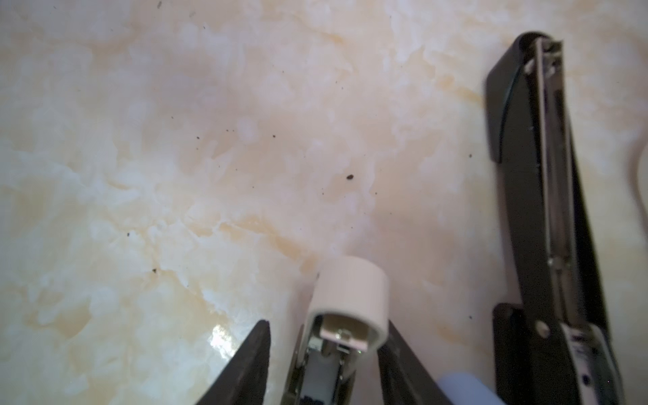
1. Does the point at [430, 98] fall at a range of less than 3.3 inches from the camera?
Nope
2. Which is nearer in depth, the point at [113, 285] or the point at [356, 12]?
The point at [113, 285]
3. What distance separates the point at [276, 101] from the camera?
~6 inches
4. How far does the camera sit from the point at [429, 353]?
~5 inches
